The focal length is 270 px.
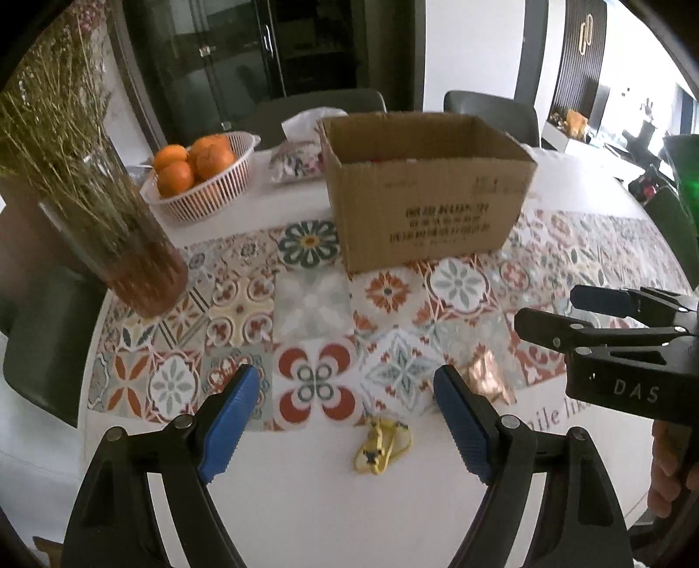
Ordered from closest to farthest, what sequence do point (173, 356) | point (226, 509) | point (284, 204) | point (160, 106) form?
point (226, 509) < point (173, 356) < point (284, 204) < point (160, 106)

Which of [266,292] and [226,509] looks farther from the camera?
[266,292]

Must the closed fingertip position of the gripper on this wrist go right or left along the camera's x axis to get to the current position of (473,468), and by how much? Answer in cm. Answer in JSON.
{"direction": "right", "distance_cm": 4.2}

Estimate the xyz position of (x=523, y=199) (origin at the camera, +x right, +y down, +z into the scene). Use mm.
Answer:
(214, -118, 257)

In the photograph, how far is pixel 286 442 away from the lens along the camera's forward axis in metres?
0.234

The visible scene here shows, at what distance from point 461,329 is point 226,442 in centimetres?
27.1

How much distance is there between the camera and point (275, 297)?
0.327 metres

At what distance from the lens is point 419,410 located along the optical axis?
242 mm

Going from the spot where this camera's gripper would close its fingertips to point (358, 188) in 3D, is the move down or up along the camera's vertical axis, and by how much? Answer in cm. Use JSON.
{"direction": "up", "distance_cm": 13.1}

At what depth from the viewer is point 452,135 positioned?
31.9 cm

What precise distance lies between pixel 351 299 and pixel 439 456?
202 millimetres

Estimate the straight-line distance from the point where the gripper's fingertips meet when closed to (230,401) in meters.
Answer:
0.061

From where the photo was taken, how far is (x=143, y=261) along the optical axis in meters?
0.275

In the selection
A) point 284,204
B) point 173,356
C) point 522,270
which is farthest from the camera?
point 284,204

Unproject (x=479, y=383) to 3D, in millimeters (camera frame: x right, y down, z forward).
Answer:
(122, 79, 215)

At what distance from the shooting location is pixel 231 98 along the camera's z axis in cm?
107.2

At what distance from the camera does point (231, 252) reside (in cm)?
37.5

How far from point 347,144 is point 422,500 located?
420 mm

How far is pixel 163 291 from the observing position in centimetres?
31.7

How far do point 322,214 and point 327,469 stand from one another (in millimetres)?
346

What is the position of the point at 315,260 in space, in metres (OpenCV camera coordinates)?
(-0.041, -0.049, 0.354)

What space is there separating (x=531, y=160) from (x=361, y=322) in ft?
0.922

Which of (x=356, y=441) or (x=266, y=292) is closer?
(x=356, y=441)

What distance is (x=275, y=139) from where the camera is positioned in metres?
0.544

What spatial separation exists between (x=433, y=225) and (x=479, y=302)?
112 mm

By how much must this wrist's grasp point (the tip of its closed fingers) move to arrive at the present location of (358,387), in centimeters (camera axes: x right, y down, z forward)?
(1.3, 5.6, 13.1)

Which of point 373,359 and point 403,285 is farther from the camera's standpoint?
point 403,285
